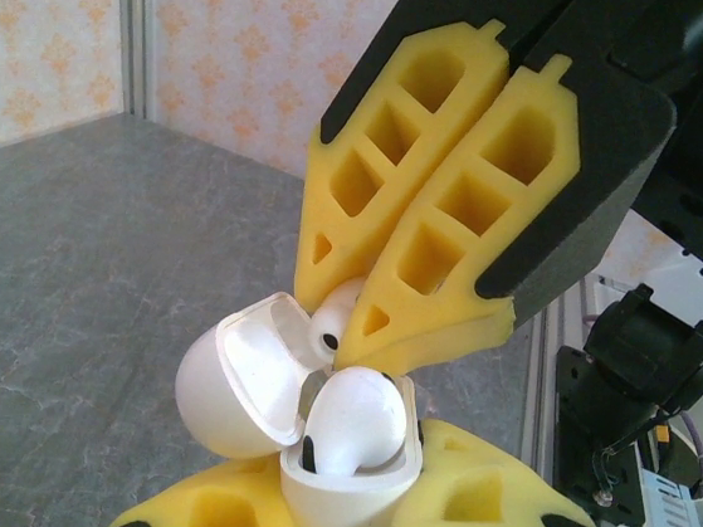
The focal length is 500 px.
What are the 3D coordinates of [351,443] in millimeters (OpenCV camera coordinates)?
(0, 26, 70)

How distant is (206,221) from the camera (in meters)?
0.605

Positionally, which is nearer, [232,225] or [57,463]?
[57,463]

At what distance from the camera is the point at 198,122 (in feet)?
2.764

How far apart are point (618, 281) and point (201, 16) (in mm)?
734

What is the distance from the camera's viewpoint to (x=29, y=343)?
394mm

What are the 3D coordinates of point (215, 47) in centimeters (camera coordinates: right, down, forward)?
(-21.2, -33.7, 77.1)

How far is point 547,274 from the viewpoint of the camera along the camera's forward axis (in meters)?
0.087

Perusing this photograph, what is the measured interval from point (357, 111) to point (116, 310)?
417 mm

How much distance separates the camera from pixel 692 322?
36.4 centimetres

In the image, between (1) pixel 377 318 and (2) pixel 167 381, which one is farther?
(2) pixel 167 381

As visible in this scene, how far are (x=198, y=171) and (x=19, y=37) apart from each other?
0.274 metres

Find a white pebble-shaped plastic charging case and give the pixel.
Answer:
(346, 513)

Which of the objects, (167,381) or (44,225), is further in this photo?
(44,225)

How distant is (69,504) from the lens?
301mm

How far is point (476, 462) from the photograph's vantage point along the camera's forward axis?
7.4 cm

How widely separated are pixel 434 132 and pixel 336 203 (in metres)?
0.024

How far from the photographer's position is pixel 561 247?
7.9cm
